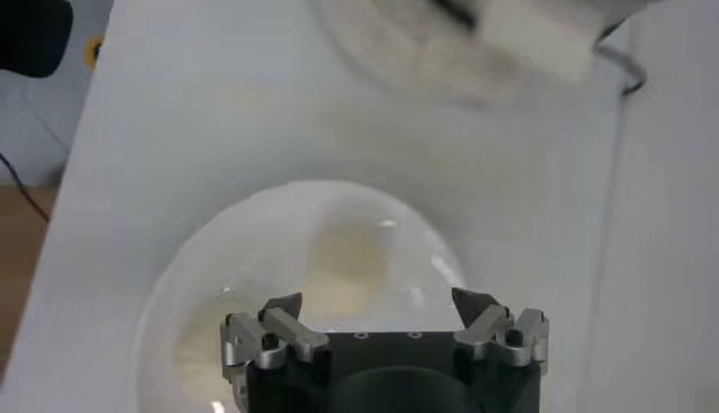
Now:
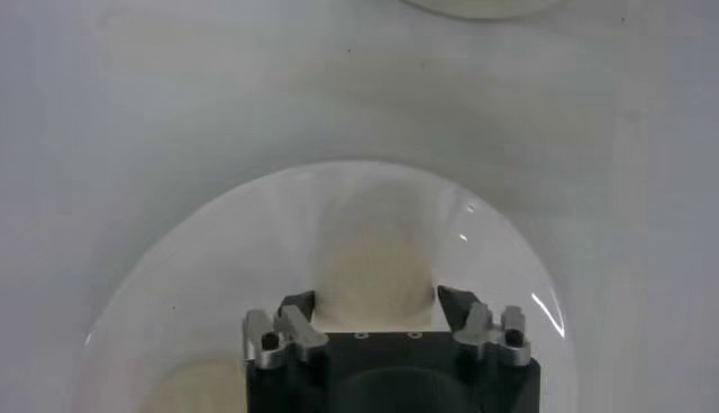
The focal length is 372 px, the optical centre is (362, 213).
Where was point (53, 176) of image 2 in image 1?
[145, 167]
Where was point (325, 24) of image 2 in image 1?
[331, 92]
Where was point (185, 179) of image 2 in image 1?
[230, 180]
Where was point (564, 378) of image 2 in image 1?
hidden
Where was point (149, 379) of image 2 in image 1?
[189, 309]
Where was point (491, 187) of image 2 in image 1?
[428, 211]
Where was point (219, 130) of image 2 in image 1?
[255, 152]
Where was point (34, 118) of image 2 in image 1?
[140, 129]
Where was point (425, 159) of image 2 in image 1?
[386, 187]
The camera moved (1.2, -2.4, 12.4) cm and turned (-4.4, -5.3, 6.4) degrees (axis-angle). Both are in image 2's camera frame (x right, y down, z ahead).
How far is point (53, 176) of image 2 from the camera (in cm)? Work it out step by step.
Same point in image 1: (145, 167)
Lens distortion: small
With the camera's turn undone = (145, 167) rotated by (4.4, 5.3, -6.4) degrees = (182, 162)
Disparity in x = 182 - 53 = 129 px
Pixels from centre = 182 - 362 = -180 px
Depth = (focal length * move right - pixels from centre * move ahead) / disparity = (372 * 1.2 - (-180) * 12.4) / 129 = (446.4 - (-2232)) / 129 = 2678.4 / 129 = 20.8 cm
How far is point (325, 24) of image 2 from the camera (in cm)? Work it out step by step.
Same point in image 1: (331, 92)
Lens distortion: small
With the camera's turn undone = (331, 92) rotated by (4.4, 5.3, -6.4) degrees = (350, 63)
Disparity in y = 63 - 24 = 39 px
Pixels from centre = 63 - 213 = -150 px
Depth = (focal length * move down - pixels from centre * move ahead) / disparity = (372 * (-2.4) - (-150) * 12.4) / 39 = (-892.8 - (-1860)) / 39 = 967.2 / 39 = 24.8 cm
